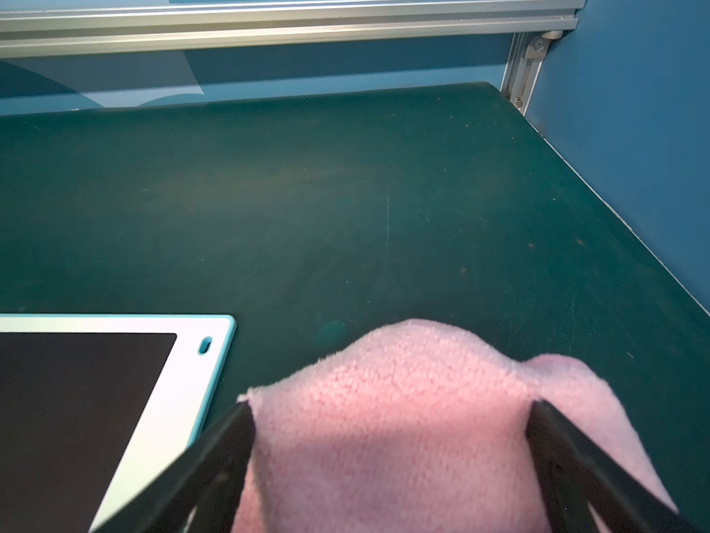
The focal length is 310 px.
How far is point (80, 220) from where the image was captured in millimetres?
265

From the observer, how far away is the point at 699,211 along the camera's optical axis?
0.221 m

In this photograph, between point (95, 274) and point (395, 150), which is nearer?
point (95, 274)

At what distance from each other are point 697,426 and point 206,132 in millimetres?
447

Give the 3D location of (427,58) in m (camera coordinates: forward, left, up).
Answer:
(0.403, -0.099, 0.261)

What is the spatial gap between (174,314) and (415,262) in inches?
6.35

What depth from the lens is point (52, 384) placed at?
17.7cm

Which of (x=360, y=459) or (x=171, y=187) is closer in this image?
(x=360, y=459)

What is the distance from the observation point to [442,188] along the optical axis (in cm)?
27.8

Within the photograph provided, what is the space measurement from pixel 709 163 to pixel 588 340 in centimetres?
17.7

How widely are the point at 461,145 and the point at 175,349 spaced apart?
0.306 metres

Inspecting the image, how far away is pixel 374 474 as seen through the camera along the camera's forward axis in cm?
9.4

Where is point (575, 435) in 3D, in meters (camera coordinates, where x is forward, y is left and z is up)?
(0.073, -0.055, -0.039)

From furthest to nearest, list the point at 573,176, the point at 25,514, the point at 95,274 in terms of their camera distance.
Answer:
the point at 573,176, the point at 95,274, the point at 25,514

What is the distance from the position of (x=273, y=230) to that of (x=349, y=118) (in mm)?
186

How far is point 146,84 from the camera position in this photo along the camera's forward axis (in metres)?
0.405

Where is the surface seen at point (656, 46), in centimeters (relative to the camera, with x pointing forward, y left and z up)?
(24.5, -26.8, 18.2)

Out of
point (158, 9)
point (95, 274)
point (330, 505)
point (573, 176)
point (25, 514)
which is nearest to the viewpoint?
point (330, 505)

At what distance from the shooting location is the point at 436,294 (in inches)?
8.06

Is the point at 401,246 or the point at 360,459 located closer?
the point at 360,459

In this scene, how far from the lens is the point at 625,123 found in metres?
0.280

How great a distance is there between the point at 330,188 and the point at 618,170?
0.294 m

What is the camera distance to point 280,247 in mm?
238
